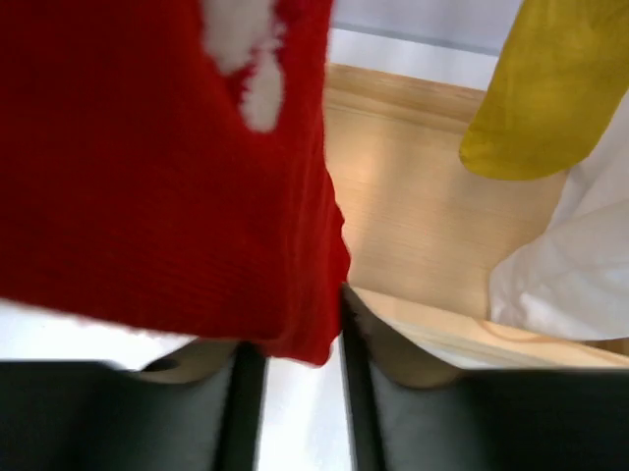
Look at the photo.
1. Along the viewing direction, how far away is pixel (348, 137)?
Depth: 396 millimetres.
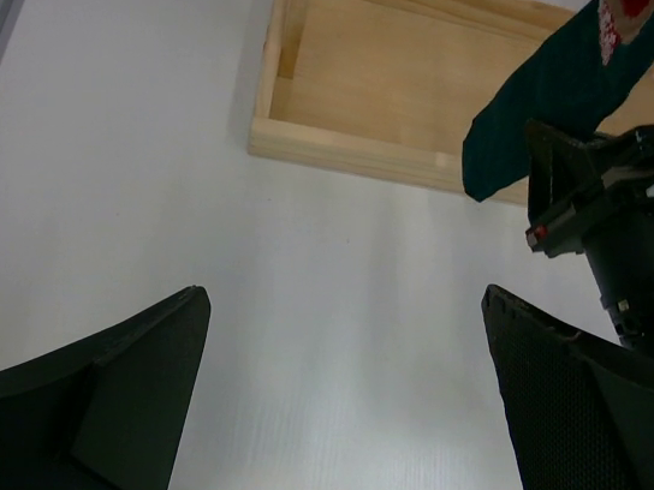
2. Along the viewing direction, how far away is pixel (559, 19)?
Depth: 532 millimetres.
